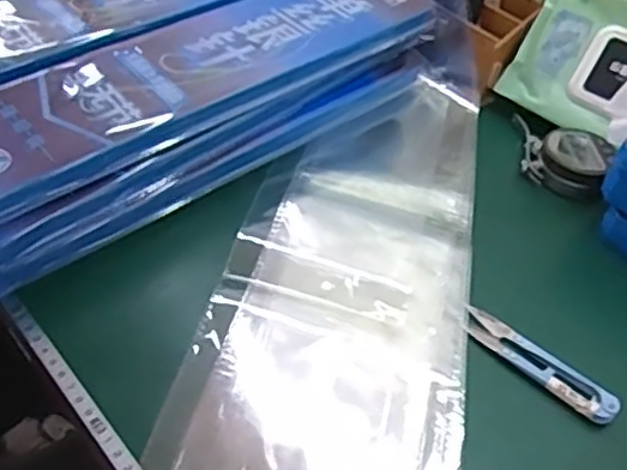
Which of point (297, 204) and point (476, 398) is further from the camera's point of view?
point (297, 204)

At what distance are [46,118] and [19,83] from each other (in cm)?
3.5

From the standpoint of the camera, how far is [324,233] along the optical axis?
1.627 feet

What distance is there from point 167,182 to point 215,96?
66mm

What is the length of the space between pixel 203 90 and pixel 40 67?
111mm

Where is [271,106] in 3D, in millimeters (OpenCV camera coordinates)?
(-31, -91, 520)

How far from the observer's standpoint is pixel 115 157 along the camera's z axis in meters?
0.44

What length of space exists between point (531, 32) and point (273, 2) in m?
0.21

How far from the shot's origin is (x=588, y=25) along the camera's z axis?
587 millimetres

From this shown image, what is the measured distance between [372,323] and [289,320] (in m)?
0.05

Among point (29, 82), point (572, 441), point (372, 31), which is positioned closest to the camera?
point (572, 441)

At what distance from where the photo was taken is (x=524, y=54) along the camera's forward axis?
0.61m

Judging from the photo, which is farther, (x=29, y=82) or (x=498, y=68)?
(x=498, y=68)

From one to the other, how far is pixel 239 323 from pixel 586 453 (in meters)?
0.21

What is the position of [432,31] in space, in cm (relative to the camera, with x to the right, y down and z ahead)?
(9.8, -17.0, 62.2)

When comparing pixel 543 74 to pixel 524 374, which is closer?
pixel 524 374

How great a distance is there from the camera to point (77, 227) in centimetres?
43.8

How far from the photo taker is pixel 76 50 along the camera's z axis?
1.624ft

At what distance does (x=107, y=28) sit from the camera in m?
0.53

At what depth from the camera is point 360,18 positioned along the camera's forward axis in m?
0.57

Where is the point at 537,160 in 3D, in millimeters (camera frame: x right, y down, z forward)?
(170, -57, 568)

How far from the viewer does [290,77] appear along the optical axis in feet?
1.73

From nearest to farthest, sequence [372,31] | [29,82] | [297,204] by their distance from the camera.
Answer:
[29,82], [297,204], [372,31]
